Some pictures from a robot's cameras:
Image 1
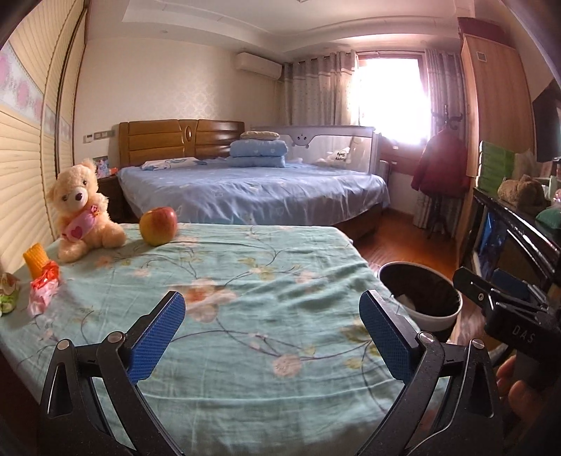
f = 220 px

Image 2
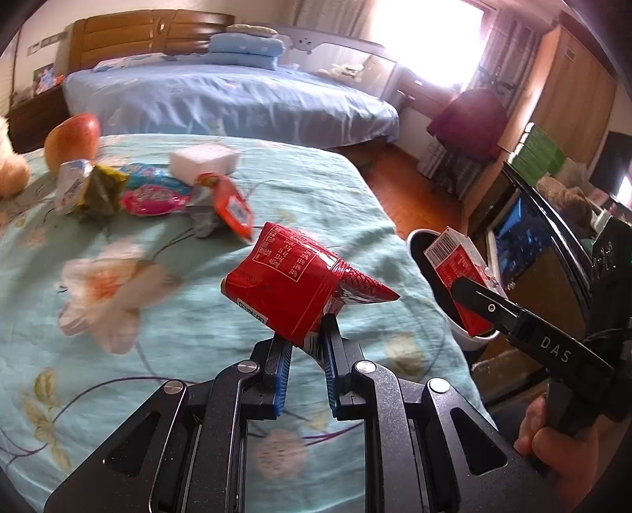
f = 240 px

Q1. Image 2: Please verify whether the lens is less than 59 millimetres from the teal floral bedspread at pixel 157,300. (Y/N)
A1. N

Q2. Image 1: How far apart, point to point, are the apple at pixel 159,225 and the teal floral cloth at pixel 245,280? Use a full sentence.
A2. Measured in 3D, the distance from the apple at pixel 159,225 to the teal floral cloth at pixel 245,280 is 225 millimetres.

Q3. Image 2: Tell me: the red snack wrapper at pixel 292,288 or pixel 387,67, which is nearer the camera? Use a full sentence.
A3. Out of the red snack wrapper at pixel 292,288 and pixel 387,67, closest to the camera is the red snack wrapper at pixel 292,288.

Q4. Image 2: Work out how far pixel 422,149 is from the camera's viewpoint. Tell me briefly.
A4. Looking through the camera, pixel 422,149 is about 2135 millimetres away.

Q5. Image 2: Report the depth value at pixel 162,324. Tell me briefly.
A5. Pixel 162,324 sits 136 millimetres from the camera.

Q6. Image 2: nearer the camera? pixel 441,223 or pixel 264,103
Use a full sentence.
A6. Looking at pixel 441,223 and pixel 264,103, the camera sits closer to pixel 264,103.

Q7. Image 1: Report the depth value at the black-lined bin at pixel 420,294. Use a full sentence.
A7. In camera coordinates, the black-lined bin at pixel 420,294 has a depth of 406 millimetres.

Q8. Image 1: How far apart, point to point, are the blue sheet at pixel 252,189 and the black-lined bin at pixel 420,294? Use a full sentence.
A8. In the real scene, the blue sheet at pixel 252,189 and the black-lined bin at pixel 420,294 are separated by 636 millimetres, point to point.

